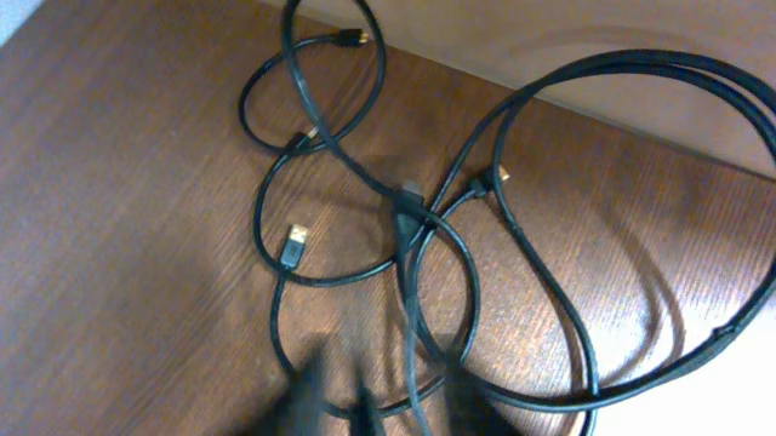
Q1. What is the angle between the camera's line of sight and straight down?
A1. about 22 deg

